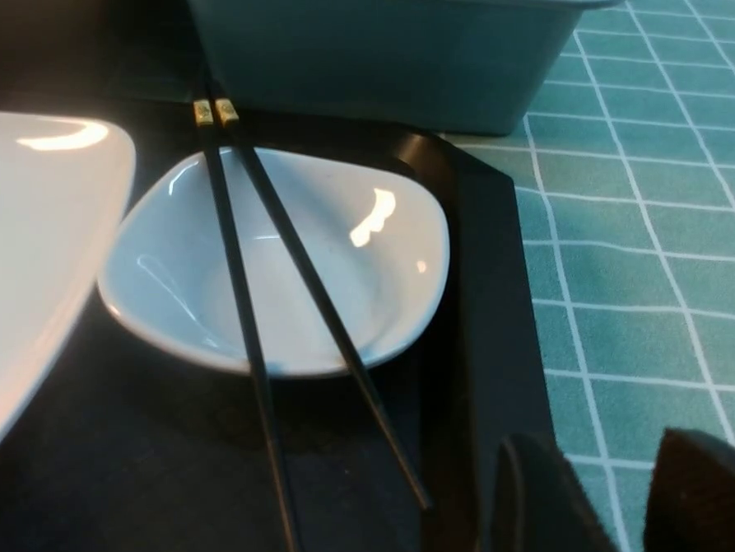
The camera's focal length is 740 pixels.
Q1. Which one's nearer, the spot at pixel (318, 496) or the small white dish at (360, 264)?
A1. spot at pixel (318, 496)

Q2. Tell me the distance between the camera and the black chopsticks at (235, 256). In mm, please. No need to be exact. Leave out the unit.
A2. 273

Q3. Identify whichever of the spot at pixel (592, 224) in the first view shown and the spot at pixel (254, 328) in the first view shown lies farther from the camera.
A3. spot at pixel (592, 224) in the first view shown

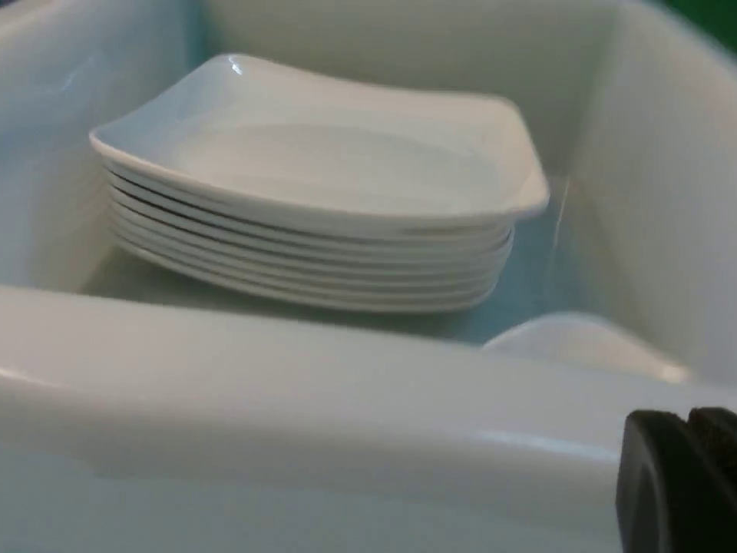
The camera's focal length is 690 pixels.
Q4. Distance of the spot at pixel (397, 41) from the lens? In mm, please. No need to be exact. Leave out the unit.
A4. 570

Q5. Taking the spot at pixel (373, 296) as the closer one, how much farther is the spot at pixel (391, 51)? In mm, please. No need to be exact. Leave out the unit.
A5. 225

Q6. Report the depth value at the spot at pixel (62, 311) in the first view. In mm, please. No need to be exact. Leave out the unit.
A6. 263

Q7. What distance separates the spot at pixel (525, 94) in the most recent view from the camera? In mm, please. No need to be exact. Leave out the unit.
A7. 583

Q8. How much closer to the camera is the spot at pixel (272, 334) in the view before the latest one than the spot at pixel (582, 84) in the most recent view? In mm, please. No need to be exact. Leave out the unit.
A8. 294

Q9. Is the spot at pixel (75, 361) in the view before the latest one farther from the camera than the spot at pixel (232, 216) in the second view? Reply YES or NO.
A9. NO.

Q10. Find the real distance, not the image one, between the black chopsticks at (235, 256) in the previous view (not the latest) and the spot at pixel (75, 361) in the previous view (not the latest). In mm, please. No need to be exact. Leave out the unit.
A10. 71

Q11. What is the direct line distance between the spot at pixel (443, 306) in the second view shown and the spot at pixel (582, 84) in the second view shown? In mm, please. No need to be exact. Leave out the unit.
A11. 310

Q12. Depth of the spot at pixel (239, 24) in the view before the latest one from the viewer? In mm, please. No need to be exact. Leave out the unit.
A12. 366

